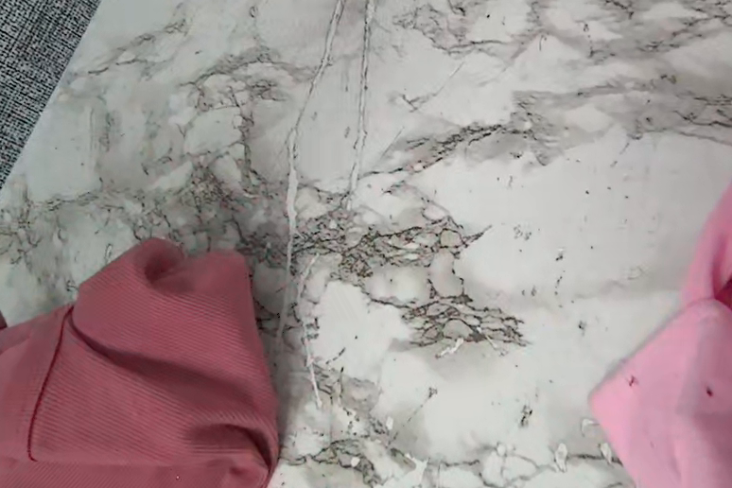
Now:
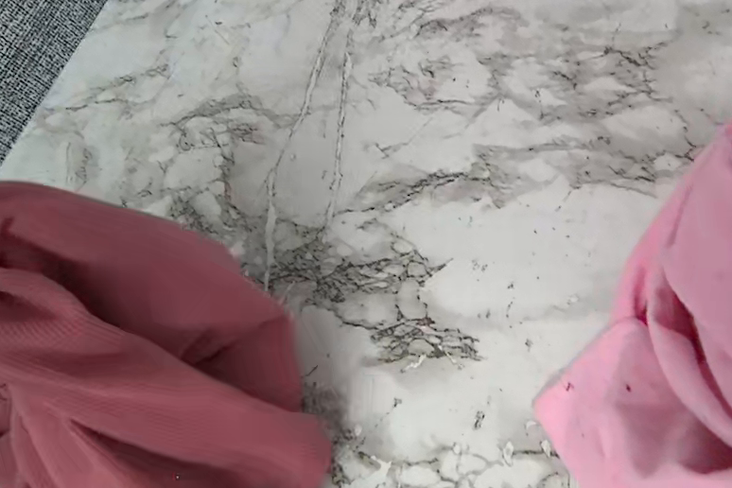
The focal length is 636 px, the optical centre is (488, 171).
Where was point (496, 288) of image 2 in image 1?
[543, 260]
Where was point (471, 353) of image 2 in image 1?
[515, 337]
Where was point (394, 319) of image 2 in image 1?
[427, 296]
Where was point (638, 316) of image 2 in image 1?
[720, 298]
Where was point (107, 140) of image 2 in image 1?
[128, 104]
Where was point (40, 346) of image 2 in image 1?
moved
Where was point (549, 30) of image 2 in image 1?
out of view
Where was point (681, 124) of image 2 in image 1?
out of view
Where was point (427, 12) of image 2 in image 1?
out of view
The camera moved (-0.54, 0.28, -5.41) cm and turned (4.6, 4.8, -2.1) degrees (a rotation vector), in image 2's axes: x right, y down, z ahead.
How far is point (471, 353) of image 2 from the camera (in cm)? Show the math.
Same point in image 1: (515, 337)
Lens distortion: small, but non-square pixels can throw off triangulation
Depth: about 33.0 cm
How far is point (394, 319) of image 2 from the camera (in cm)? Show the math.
Same point in image 1: (427, 296)
Lens distortion: small, but non-square pixels can throw off triangulation
Depth: about 35.7 cm
